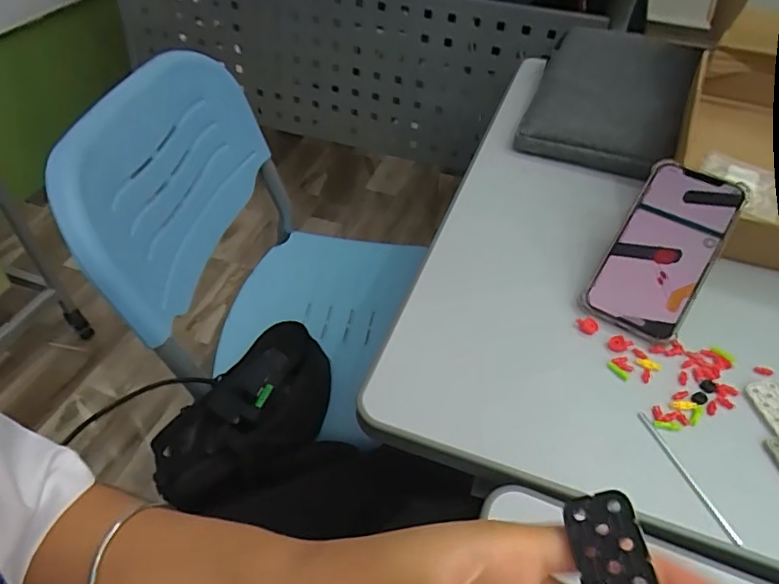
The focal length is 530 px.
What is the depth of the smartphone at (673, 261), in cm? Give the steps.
Edge pixels: (708, 175), (624, 329)
Actual span parallel to the image plane: about 15.4 cm
Span in the image = sqrt((708 - 624)^2 + (329 - 175)^2) = 175 px
Depth = focal length * actual span / span in the image = 530 * 15.4 / 175 = 46.6 cm
